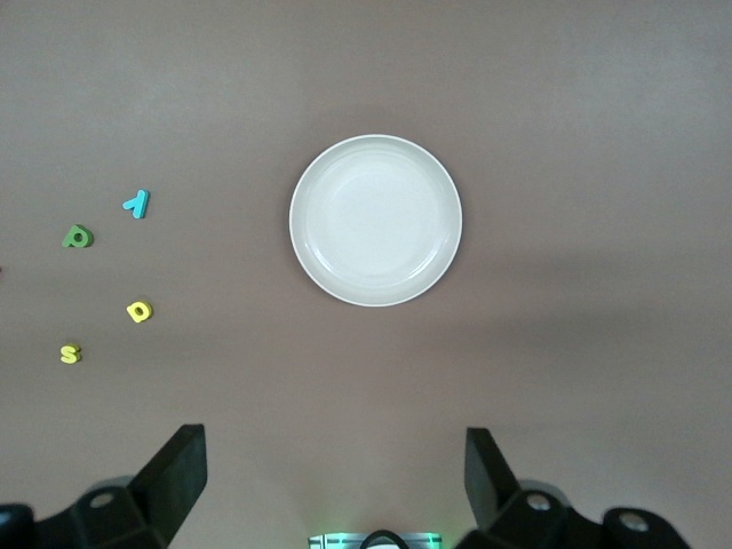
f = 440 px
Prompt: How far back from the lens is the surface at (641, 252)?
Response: Approximately 54.1 cm

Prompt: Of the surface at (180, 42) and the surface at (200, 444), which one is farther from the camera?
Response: The surface at (180, 42)

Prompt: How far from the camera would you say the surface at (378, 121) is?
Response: Approximately 50.5 cm

